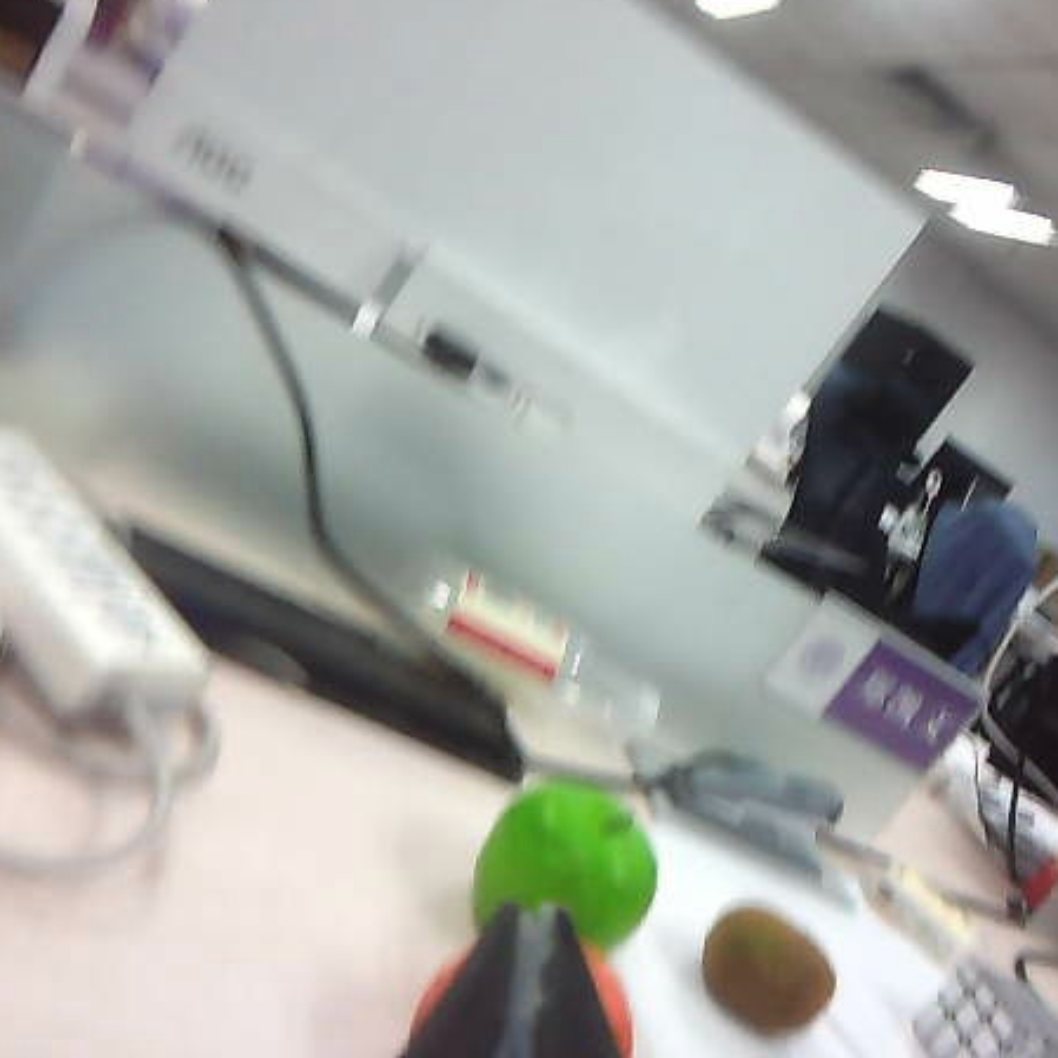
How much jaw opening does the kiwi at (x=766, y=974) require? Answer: It's about 0.066 m across.
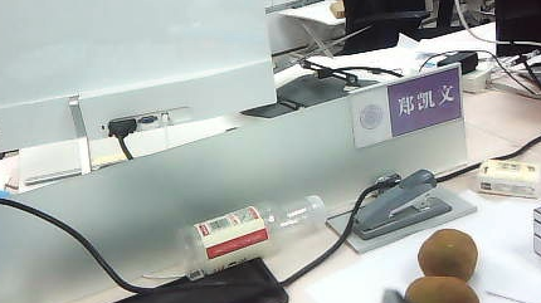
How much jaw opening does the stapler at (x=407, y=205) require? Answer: It's about 0.052 m across.
